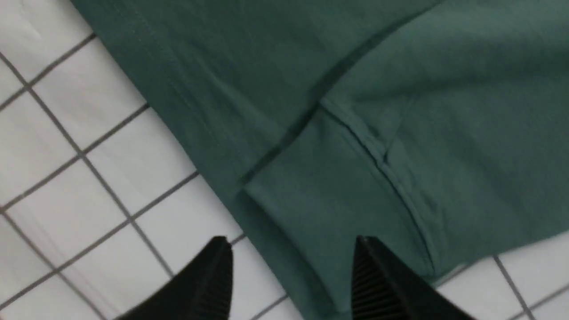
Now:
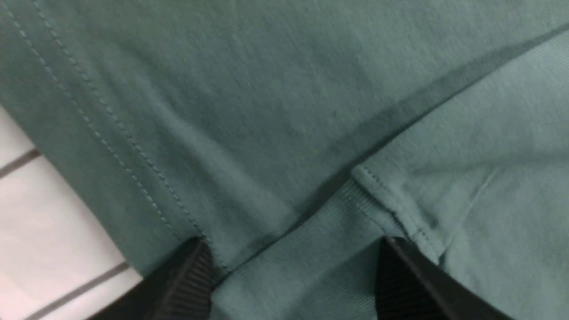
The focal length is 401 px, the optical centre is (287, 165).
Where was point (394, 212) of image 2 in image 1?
[348, 126]
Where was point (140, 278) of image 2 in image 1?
[203, 178]
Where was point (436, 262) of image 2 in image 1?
[379, 160]
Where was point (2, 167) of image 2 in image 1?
[129, 116]
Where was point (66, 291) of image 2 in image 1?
[163, 187]
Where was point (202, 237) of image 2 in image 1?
[235, 151]
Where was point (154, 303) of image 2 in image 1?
on the gripper
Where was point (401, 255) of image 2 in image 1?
on the gripper
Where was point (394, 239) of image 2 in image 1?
on the gripper
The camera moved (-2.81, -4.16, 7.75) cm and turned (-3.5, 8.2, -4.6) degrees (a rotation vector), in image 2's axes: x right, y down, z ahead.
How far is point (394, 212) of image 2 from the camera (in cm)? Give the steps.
In image 1: (348, 126)
Lens distortion: small
Without the rotation = (348, 126) rotated by (3.5, -8.2, 4.6) degrees = (294, 104)
Parallax in y = 104 - 212 = -108 px
Pixels from centre = 104 - 165 = -61 px
Depth = (focal length × move down - pixels from centre × move ahead) / parallax = (401 × (-4.16) - (-61) × 7.75) / (-108) = (-1668.16 - (-472.75)) / (-108) = -1195.41 / (-108) = 11.1 cm
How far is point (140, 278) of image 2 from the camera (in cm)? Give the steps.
In image 1: (203, 178)
Lens distortion: small
Without the rotation = (203, 178) rotated by (3.5, -8.2, 4.6) degrees = (141, 144)
Parallax in y = 144 - 278 = -134 px
Pixels from centre = 144 - 165 = -21 px
Depth = (focal length × move down - pixels from centre × move ahead) / parallax = (401 × (-4.16) - (-21) × 7.75) / (-134) = (-1668.16 - (-162.75)) / (-134) = -1505.41 / (-134) = 11.2 cm
